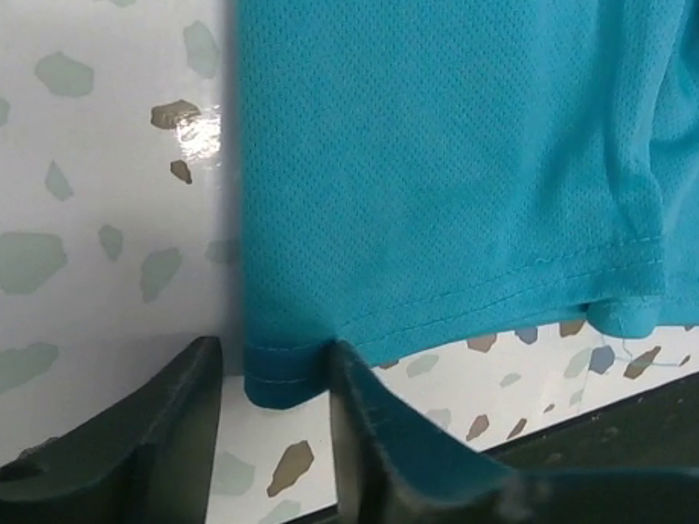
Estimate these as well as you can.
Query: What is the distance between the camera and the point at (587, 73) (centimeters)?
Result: approx. 16.3cm
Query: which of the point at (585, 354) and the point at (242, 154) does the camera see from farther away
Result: the point at (585, 354)
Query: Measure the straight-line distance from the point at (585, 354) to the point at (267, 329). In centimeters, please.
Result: approx. 13.5cm
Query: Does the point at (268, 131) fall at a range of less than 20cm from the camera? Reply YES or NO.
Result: YES
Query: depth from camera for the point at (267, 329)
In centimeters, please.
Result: approx. 14.6cm
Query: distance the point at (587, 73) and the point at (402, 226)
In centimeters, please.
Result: approx. 6.6cm
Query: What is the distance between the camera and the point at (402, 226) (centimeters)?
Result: approx. 15.4cm
